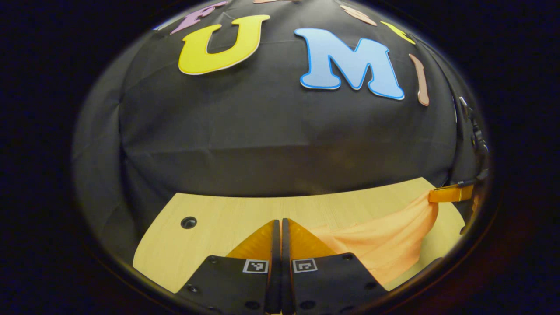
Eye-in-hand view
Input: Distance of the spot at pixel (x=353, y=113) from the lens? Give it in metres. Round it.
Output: Looks like 0.37 metres.
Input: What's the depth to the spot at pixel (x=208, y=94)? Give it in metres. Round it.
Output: 0.35 metres.
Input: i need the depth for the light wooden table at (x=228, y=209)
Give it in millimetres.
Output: Close to 408 millimetres.
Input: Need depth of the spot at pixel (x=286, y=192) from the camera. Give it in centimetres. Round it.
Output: Somewhere near 48 centimetres.
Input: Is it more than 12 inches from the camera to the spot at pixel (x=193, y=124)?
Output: Yes
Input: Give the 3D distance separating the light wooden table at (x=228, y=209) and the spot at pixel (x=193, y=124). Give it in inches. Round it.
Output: About 13 inches.
